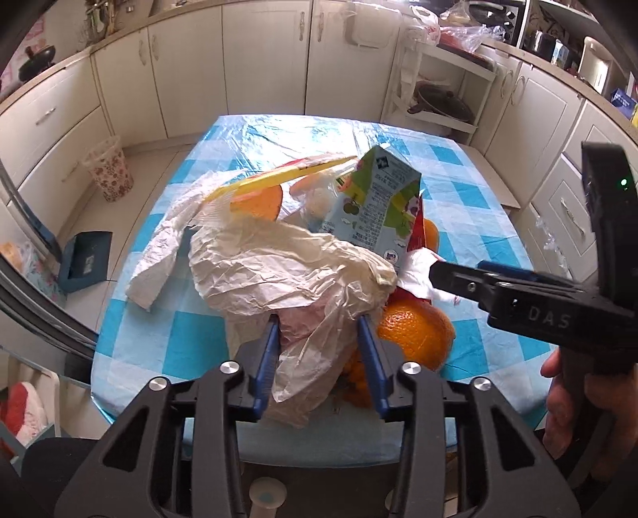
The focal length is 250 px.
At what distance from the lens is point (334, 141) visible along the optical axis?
14.15 inches

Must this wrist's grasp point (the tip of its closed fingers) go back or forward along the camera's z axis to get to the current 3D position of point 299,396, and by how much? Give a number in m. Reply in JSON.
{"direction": "back", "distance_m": 0.021}

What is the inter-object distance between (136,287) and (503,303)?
254 millimetres

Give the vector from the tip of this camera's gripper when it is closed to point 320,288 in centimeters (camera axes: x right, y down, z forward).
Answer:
(0.2, -2.0, -1.2)

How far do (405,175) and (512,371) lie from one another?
8.29 inches

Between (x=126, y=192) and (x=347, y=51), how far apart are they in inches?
45.99

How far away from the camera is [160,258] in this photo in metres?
0.177

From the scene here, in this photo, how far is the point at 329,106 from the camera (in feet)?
3.196

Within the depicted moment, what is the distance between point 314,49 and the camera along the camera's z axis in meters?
0.740

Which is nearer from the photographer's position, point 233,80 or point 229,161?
point 229,161

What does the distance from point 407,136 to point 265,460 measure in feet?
1.675

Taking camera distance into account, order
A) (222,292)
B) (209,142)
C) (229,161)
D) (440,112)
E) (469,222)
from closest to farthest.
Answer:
(222,292) < (469,222) < (229,161) < (209,142) < (440,112)

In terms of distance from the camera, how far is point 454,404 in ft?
0.198

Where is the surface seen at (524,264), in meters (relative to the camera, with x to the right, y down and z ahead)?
(0.278, 0.007, 0.244)

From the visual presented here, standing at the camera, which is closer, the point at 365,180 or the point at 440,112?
the point at 365,180

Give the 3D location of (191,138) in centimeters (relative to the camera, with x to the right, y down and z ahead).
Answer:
(-66.0, -63.5, 105.9)

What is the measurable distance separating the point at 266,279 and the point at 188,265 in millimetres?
128

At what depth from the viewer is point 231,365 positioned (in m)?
0.075

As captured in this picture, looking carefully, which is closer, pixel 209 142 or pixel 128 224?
pixel 209 142

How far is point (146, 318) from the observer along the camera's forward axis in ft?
0.566

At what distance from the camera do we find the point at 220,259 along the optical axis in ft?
0.438

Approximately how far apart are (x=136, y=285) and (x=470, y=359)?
30.3 centimetres

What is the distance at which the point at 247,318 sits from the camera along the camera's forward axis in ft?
0.401

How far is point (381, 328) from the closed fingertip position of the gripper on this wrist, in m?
0.046

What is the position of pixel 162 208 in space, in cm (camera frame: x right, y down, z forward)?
(-18.4, -6.0, 24.7)

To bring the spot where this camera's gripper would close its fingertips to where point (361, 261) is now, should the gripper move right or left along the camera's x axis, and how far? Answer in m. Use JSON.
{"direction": "right", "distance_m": 0.023}

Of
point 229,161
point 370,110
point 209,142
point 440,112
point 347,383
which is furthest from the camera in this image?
point 370,110
